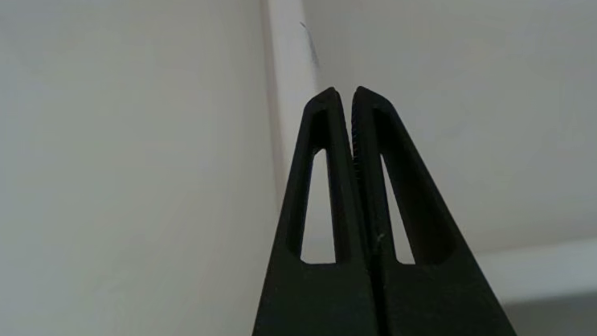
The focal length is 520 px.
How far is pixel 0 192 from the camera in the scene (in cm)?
29.7

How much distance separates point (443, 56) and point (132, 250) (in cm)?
24.1

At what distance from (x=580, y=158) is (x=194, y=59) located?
0.25m

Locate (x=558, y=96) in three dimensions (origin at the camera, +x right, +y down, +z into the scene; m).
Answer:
(0.169, -0.047, 0.339)

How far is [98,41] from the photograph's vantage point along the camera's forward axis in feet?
1.19

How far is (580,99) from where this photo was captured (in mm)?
338

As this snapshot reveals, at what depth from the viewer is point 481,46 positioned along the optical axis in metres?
0.37

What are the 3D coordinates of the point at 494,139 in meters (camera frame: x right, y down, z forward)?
(0.119, -0.018, 0.320)

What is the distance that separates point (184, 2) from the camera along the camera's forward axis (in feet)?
1.26

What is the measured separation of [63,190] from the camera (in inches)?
11.60

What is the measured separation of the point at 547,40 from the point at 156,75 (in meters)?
0.28

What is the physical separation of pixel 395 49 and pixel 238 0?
122mm

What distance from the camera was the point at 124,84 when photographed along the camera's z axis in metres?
0.34

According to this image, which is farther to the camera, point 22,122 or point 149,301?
point 22,122

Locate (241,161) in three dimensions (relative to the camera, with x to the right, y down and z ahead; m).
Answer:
(-0.033, -0.004, 0.297)

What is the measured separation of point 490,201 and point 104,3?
0.30 m

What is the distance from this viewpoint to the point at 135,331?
9.70 inches

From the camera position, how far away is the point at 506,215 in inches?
11.35

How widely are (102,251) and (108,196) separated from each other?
0.03 m

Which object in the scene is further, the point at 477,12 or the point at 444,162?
the point at 477,12
